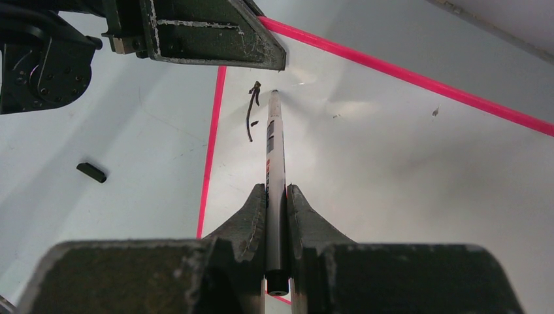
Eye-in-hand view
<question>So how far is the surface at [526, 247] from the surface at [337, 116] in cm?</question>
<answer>17.4 cm</answer>
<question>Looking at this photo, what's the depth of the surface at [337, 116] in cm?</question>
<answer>19.4 cm</answer>
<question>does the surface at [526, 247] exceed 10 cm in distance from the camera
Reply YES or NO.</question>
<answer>YES</answer>
